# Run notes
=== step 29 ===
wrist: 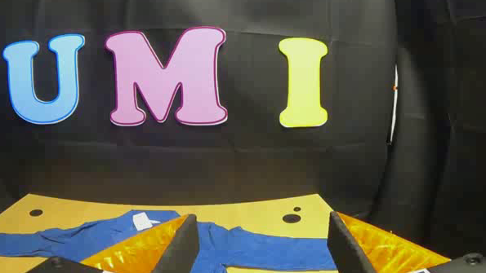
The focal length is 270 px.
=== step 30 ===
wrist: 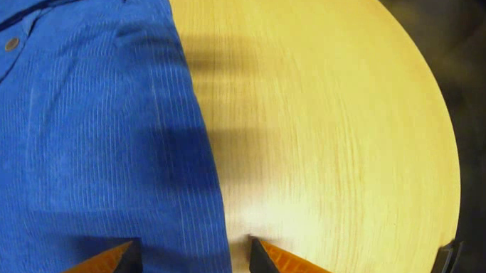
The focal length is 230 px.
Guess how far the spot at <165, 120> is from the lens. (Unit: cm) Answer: 14.8 centimeters
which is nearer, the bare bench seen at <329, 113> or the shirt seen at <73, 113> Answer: the shirt
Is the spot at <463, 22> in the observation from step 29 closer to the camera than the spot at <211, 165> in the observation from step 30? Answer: no
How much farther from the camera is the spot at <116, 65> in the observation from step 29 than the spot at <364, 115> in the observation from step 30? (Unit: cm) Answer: 49.5 centimeters
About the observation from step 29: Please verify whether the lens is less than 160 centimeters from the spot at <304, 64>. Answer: yes
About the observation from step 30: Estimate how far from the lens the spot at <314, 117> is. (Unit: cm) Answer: 17.7 centimeters
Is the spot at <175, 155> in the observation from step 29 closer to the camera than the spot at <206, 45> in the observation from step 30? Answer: no
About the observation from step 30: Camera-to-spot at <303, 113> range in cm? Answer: 17.7 centimeters
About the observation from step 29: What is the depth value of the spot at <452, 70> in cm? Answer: 62.8 centimeters
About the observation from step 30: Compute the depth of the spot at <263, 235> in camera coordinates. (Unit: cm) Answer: 14.3 centimeters
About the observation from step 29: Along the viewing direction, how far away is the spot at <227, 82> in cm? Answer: 74.1 centimeters
